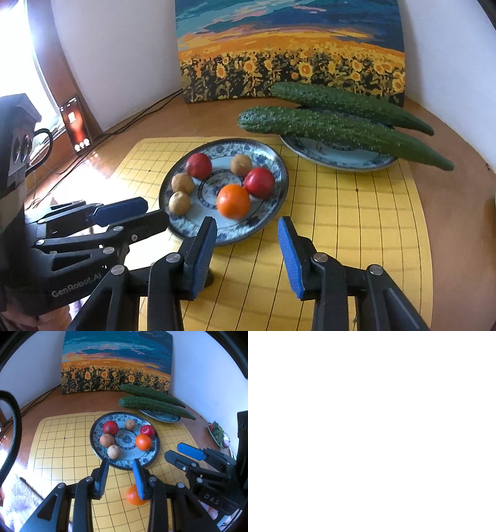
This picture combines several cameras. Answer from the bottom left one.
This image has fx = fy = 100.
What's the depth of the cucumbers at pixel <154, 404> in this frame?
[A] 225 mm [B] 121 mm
A

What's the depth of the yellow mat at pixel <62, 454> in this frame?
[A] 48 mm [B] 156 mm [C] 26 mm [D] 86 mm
B

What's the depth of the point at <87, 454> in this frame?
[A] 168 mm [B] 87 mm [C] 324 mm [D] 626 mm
A

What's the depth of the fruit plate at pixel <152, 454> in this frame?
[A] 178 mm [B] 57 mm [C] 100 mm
A

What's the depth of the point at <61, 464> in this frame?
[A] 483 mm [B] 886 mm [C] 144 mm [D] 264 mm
C

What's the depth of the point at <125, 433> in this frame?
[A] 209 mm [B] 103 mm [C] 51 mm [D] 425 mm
A

